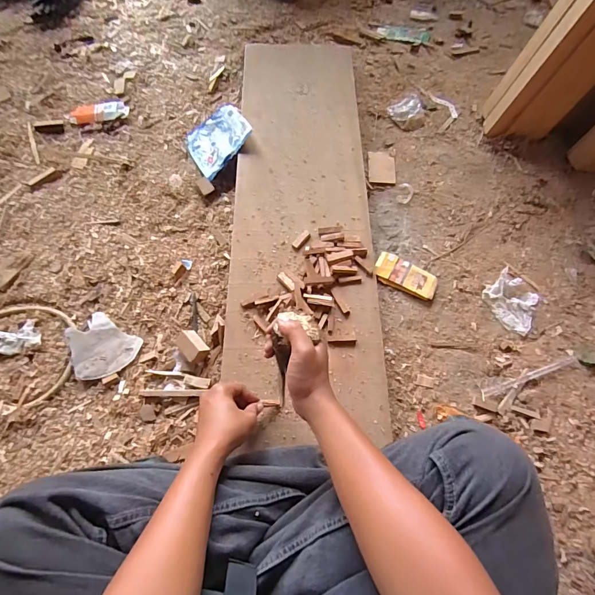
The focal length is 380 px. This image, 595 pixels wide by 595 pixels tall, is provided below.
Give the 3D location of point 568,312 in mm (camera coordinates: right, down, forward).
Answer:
(526, 29, 728)

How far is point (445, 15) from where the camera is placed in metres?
1.120

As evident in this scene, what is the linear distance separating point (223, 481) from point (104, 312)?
16.73 inches

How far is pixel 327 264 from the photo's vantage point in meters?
0.707

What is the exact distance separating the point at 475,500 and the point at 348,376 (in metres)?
0.296

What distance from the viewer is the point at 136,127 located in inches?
37.63

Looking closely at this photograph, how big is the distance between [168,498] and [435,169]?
833 millimetres

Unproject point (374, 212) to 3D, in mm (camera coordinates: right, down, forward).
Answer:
(170, -187, 833)

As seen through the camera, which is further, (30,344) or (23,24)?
(23,24)

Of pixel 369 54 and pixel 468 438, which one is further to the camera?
pixel 369 54

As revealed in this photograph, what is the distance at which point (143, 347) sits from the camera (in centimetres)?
71.1

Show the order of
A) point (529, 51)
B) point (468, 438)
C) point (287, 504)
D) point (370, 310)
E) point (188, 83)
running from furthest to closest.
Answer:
point (188, 83)
point (529, 51)
point (370, 310)
point (287, 504)
point (468, 438)

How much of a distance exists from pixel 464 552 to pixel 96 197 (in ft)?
3.027

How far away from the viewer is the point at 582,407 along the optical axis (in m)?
0.658

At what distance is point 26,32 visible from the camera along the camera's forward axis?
3.669 feet

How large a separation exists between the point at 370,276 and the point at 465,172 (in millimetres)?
377

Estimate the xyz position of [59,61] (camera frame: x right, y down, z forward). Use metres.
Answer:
(-0.669, -0.666, 1.058)

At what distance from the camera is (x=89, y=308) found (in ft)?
2.398

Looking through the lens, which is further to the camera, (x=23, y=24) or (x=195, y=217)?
(x=23, y=24)

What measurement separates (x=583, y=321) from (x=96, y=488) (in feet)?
2.761

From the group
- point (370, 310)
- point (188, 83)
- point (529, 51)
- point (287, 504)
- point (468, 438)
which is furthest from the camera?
point (188, 83)

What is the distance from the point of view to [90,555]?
377 millimetres

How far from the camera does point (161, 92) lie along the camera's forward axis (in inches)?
39.58
